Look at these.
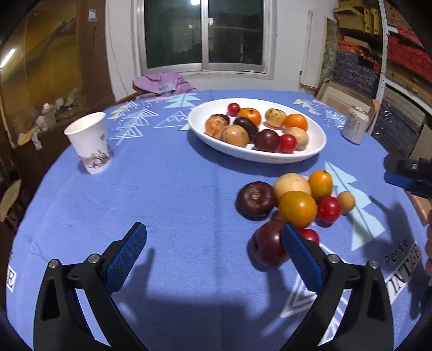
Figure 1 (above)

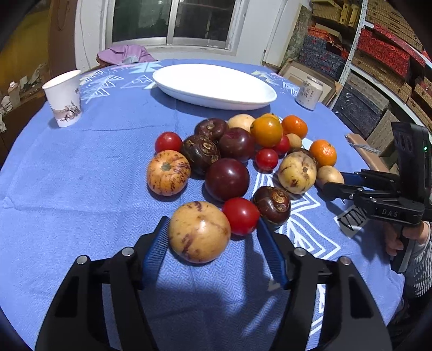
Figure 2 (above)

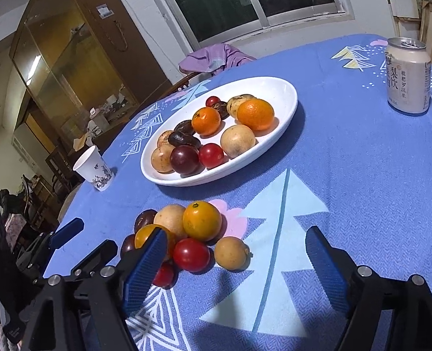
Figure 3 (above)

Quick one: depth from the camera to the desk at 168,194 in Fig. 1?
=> 19.2 cm
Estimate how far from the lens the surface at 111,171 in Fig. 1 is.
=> 22.5 cm
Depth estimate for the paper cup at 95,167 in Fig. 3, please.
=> 38.5 cm
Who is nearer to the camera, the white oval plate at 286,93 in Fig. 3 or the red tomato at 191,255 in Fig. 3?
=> the red tomato
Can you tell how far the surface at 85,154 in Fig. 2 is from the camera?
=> 15.6 cm
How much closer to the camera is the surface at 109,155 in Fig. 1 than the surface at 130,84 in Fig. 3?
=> 90.4 cm
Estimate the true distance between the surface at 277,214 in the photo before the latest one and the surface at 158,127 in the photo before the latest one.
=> 18.2 cm
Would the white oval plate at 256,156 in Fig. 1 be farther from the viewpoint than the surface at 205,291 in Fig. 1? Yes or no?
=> yes
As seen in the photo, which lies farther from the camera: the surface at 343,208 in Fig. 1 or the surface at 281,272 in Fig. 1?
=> the surface at 343,208 in Fig. 1
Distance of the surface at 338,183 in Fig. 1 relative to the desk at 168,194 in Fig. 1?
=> 24.9 cm
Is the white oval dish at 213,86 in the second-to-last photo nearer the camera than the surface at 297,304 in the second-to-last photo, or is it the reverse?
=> the surface at 297,304 in the second-to-last photo
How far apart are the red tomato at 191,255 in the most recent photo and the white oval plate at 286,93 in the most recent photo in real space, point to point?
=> 24.8 cm
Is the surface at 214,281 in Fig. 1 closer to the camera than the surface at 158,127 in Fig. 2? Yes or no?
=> yes
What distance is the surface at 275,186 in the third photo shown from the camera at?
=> 20.5 cm
